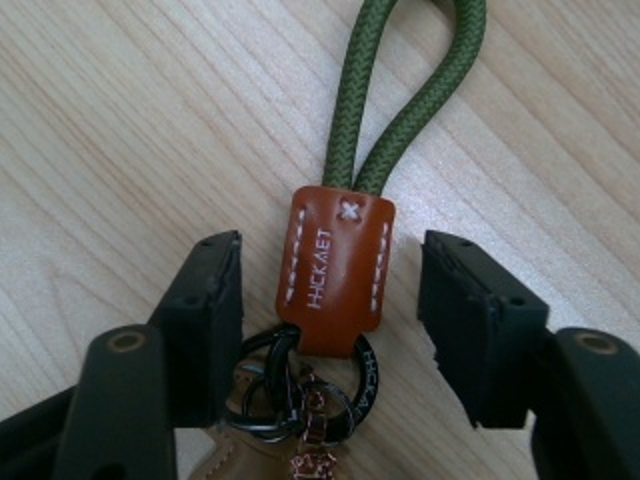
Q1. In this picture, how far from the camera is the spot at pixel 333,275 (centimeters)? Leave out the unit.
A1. 9.9

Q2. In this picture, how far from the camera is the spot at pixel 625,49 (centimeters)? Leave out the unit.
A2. 11.8

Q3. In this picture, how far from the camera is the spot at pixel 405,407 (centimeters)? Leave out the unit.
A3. 11.1

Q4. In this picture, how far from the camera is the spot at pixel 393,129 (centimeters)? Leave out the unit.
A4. 10.7

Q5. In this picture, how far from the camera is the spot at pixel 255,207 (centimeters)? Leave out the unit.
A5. 11.3

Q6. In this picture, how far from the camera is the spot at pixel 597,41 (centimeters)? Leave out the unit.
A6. 11.8

